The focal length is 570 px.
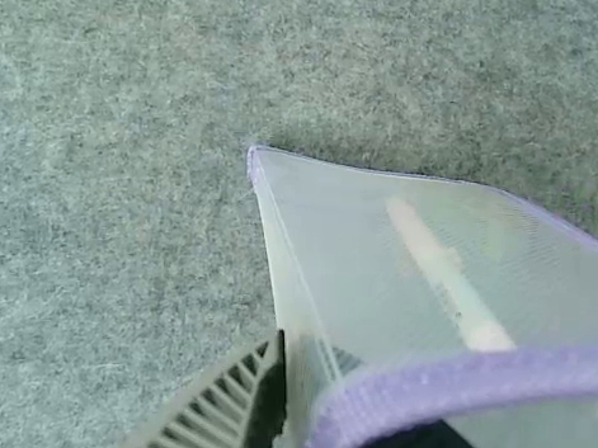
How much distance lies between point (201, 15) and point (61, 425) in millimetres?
215

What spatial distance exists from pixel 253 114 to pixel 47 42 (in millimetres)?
109

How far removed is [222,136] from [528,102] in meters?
0.16

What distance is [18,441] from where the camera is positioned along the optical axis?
10.94 inches

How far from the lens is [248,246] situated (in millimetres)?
290

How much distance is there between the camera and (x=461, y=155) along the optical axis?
296 millimetres

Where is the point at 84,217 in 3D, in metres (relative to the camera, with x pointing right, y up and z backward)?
(-0.106, 0.003, -0.292)

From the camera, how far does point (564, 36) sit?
304mm

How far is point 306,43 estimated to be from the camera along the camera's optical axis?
30.4 centimetres

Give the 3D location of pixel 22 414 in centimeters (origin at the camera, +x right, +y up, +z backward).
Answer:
(-13.2, -9.1, -28.0)

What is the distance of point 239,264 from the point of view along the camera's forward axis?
289 millimetres

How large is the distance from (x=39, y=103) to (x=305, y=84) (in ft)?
0.43

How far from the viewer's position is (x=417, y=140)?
29.7 cm

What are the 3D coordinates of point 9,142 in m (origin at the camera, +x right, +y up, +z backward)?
(-0.143, 0.040, -0.296)

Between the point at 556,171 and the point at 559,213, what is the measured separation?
0.072 ft

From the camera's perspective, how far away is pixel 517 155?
11.66 inches

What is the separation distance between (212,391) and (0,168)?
233mm

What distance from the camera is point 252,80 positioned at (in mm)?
301
